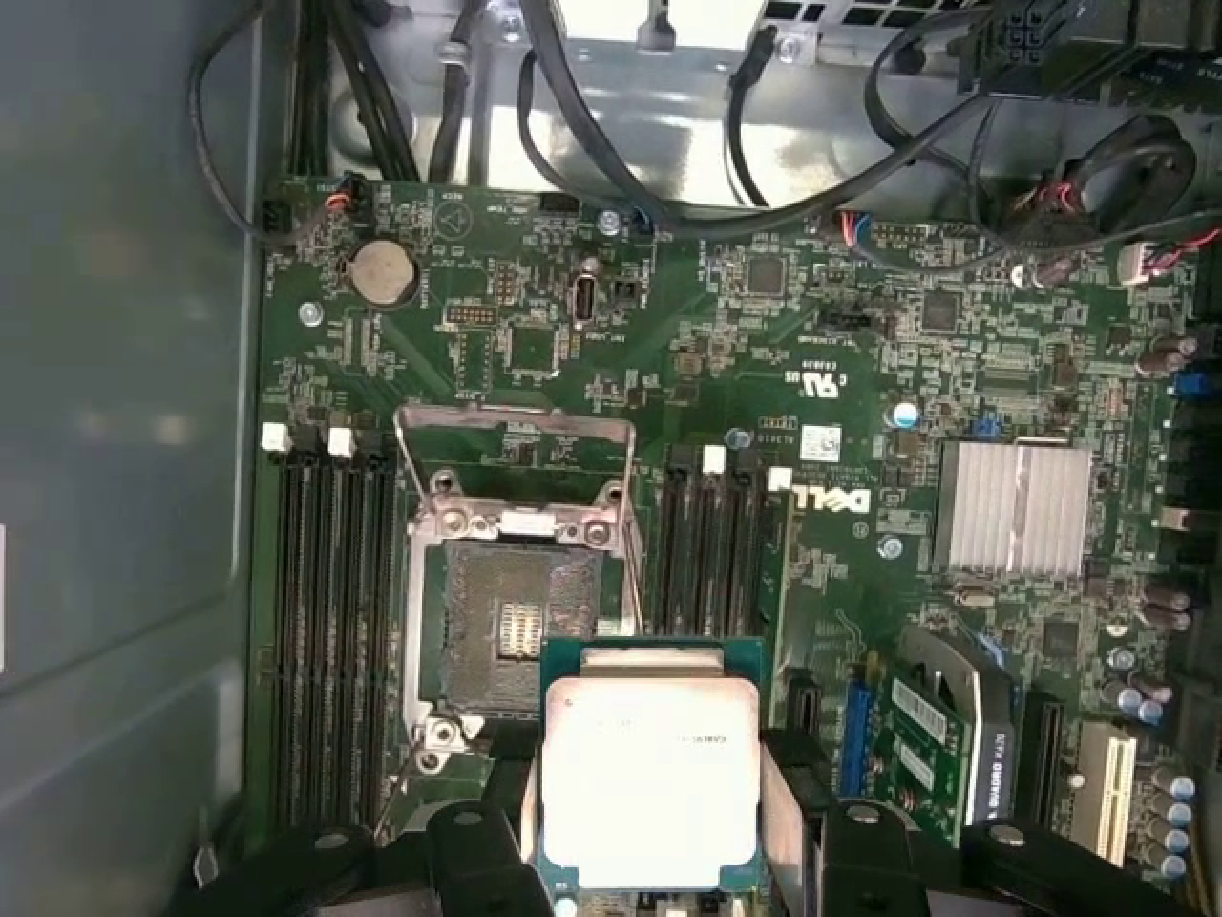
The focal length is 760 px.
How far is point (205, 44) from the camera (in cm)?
20.5
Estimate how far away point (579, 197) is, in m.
0.243
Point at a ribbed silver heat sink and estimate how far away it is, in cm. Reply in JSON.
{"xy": [1012, 505], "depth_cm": 24.2}
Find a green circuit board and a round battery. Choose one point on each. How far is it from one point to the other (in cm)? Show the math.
Green circuit board: at (764, 342), depth ≈ 24.9 cm
Round battery: at (382, 272), depth ≈ 24.0 cm
Offset in the image plane ≈ 12.5 cm
Depth offset = 24.9 − 24.0 = 0.9 cm
Straight-line distance = √(offset in the image plane² + depth offset²) = √(12.5² + 0.9²) = 12.5 cm
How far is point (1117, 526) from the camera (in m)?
0.253
